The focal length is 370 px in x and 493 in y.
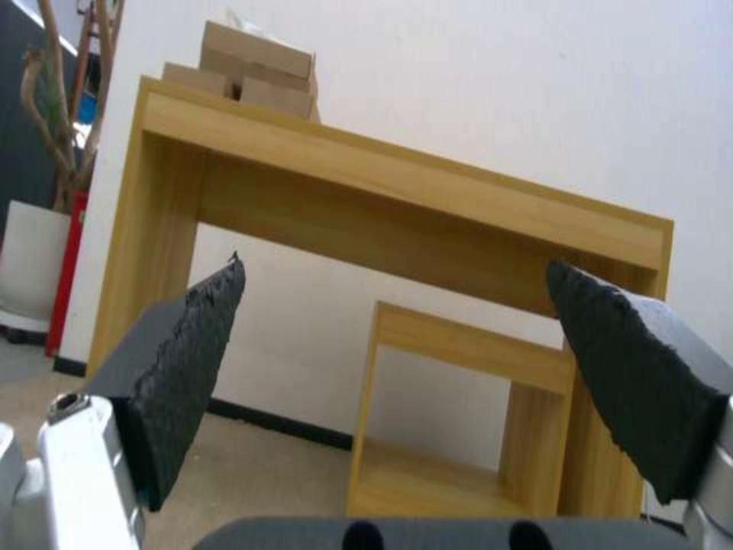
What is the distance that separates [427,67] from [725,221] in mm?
1350

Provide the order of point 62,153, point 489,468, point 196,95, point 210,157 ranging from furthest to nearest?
point 62,153 > point 489,468 > point 210,157 > point 196,95

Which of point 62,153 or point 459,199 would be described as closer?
point 459,199

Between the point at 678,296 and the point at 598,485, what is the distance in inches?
37.80

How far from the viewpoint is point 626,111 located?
1.538 metres

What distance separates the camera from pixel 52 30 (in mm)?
1753

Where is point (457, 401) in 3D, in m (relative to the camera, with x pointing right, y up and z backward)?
(0.370, -0.378, -1.472)

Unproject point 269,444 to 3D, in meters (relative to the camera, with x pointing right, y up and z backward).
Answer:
(-0.346, -0.456, -1.326)

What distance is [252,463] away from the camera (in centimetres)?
117.3

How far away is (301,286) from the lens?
59.12 inches

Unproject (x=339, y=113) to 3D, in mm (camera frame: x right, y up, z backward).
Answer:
(-106, 499, -1514)

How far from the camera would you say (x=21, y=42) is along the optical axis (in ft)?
6.994

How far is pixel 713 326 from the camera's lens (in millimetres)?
1517

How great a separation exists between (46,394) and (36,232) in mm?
671

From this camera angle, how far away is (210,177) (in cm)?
117.0

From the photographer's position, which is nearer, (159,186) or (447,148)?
(159,186)

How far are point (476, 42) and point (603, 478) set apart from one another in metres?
1.281

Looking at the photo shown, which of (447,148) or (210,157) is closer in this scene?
(210,157)

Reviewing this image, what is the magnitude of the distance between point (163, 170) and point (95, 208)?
728 millimetres

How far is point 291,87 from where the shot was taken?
0.962m

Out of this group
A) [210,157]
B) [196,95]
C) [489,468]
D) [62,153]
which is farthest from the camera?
[62,153]

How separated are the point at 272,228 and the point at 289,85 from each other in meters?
0.363

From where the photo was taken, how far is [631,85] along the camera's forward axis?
5.060 ft
